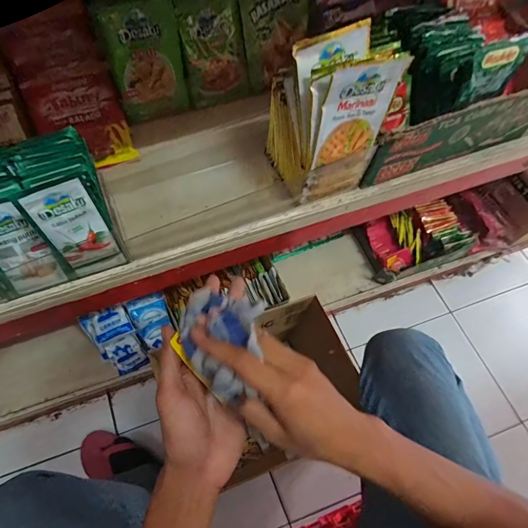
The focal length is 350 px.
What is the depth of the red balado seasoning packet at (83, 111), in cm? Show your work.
Edges: (66, 66), (101, 168)
Actual size ≈ 14.5 cm
Size in pixels = √((101 - 66)² + (168 - 66)²) = 108 px
Depth = focal length · actual size / size in pixels = 350 · 14.5 / 108 = 47.0 cm
